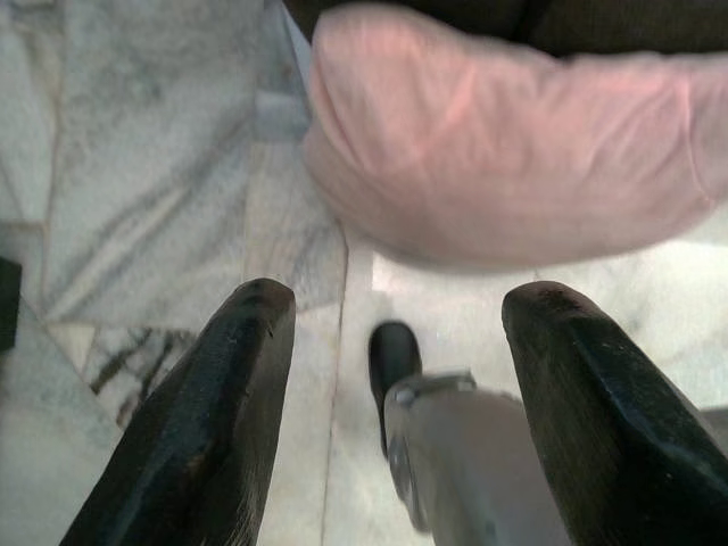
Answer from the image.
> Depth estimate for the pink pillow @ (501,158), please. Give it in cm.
That's 34.8 cm.
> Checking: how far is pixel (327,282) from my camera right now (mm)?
Around 653 mm.
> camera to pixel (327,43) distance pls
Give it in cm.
Close to 32.8 cm.
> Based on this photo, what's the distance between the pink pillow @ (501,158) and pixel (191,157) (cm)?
Estimated: 49.0 cm.
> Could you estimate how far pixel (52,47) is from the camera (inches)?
It's roughly 27.4 in from the lens.
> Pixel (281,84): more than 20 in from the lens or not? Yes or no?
yes
